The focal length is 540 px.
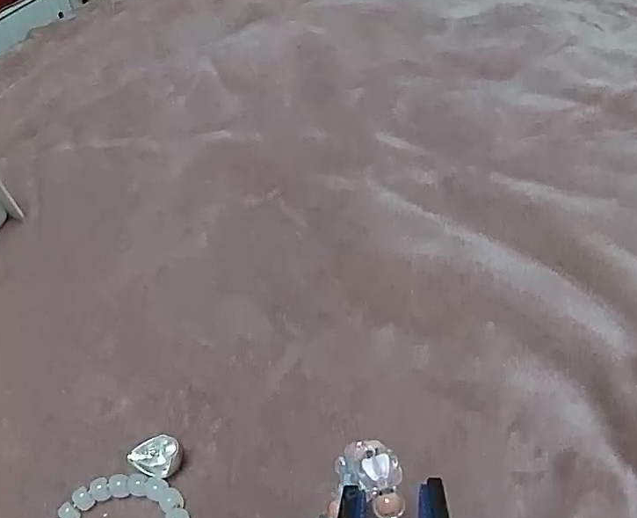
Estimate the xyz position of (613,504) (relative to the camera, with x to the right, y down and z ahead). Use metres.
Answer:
(0.101, 0.082, 0.152)

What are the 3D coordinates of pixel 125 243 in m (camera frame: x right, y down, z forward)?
(-0.120, -0.013, 0.322)

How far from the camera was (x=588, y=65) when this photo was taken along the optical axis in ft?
1.19

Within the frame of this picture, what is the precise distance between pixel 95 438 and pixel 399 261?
169mm

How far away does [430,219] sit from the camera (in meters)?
0.28

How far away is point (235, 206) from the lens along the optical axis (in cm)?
32.1

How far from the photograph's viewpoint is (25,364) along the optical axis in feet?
0.89

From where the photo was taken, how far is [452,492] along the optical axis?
0.17 metres

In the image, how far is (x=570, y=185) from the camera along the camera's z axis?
27.1 centimetres

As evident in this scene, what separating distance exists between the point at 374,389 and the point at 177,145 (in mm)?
260

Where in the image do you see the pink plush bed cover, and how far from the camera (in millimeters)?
(571, 217), 253 millimeters

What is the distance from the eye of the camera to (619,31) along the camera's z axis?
0.41 meters

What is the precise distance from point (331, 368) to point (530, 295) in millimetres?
93

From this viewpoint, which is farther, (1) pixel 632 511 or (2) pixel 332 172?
(2) pixel 332 172

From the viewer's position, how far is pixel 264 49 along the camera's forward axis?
471 millimetres

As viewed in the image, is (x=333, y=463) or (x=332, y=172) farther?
(x=332, y=172)

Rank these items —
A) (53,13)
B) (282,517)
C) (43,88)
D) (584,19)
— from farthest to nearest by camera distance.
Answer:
(53,13) → (43,88) → (584,19) → (282,517)

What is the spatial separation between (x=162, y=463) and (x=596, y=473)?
0.17 m
